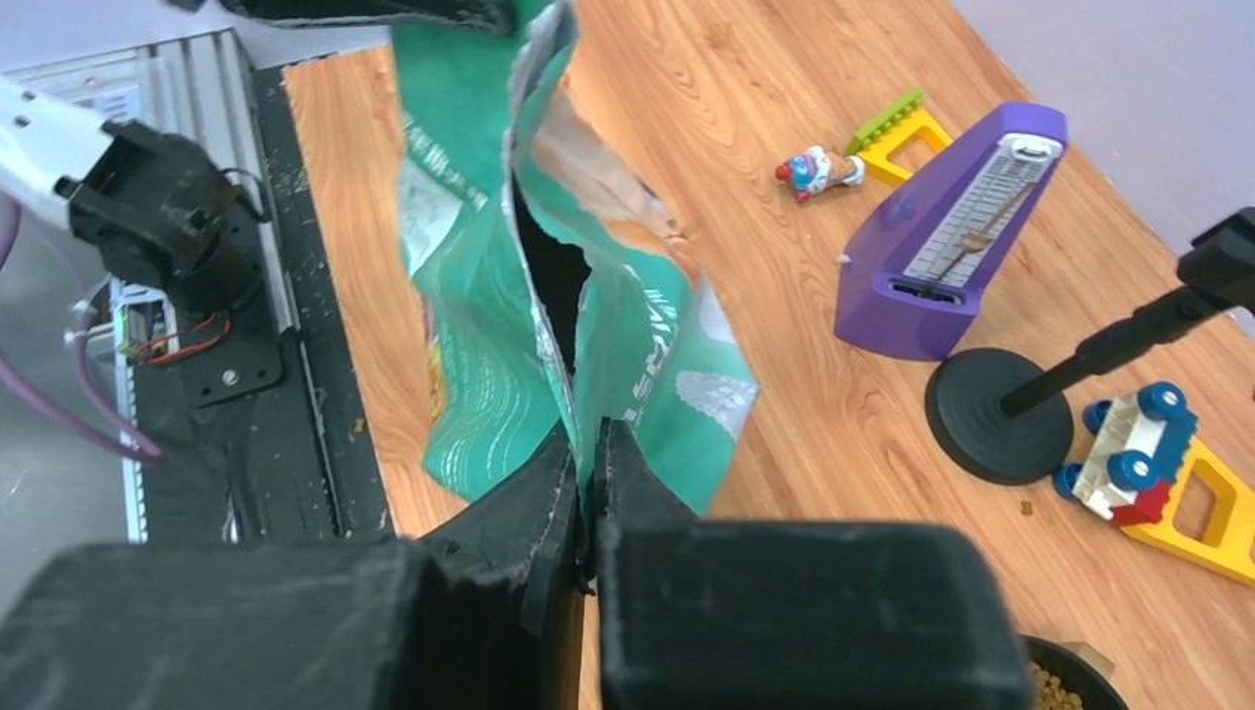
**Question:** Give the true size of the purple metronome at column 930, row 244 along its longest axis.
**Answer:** 20.4 cm

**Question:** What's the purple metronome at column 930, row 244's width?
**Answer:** 8.8 cm

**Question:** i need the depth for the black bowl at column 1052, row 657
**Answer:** 38.1 cm

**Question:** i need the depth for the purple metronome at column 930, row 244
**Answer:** 43.5 cm

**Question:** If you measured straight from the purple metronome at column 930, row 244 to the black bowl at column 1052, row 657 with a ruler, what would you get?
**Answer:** 26.9 cm

